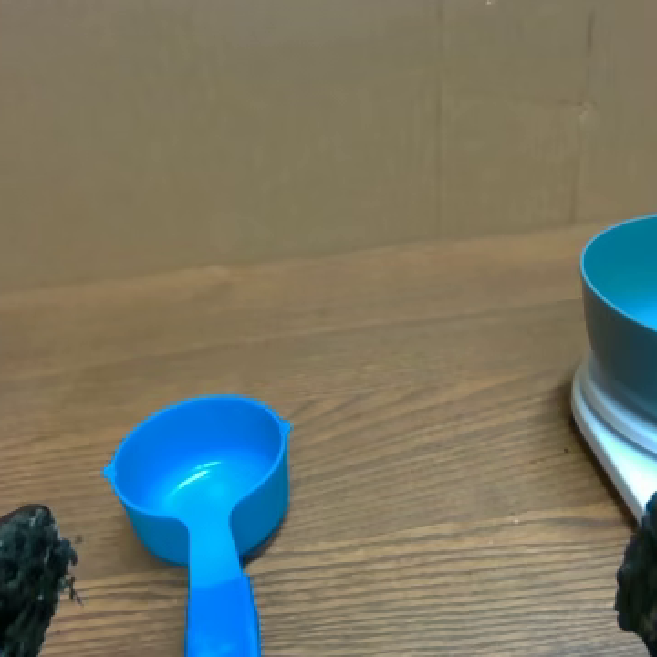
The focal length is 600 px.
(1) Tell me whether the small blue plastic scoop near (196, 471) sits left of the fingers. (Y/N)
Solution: Y
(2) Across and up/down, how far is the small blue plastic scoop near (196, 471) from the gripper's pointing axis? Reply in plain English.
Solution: In the gripper's frame, pointing the fingers straight at the small blue plastic scoop near (196, 471) calls for a shift of 3.5 inches left and 5.7 inches down.
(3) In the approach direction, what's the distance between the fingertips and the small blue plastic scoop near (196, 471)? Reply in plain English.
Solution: Only counting the approach direction, the small blue plastic scoop near (196, 471) is forward of the fingertip plane by 7.5 inches.
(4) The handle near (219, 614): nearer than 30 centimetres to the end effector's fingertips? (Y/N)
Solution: Y
